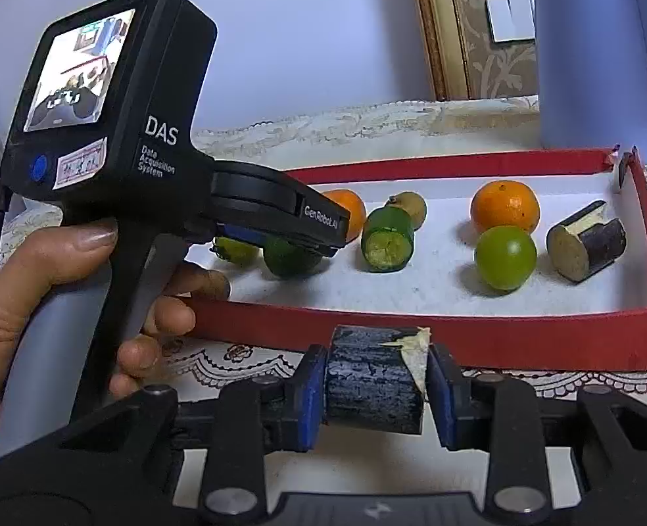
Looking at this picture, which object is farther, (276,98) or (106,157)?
(276,98)

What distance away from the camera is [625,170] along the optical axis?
301 mm

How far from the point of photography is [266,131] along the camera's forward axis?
768 mm

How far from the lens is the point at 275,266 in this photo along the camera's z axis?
1.065 feet

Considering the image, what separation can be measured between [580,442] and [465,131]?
1.652ft

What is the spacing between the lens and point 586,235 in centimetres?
23.1

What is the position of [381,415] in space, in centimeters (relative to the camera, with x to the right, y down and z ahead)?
(1.5, 4.0, 12.4)

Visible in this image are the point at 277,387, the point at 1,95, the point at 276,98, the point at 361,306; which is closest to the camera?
the point at 277,387

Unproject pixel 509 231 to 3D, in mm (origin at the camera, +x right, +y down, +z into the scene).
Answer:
(101, -17, 252)

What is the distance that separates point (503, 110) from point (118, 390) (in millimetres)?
568

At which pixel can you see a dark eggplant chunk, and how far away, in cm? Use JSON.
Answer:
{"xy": [373, 377], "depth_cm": 12.5}

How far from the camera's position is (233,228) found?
0.219 meters

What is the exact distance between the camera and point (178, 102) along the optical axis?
0.519 feet

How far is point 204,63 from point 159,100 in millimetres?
28

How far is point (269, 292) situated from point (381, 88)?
0.818 m

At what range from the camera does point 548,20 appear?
36.2 cm

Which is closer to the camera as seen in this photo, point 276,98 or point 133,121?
point 133,121

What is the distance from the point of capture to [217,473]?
6.5 centimetres
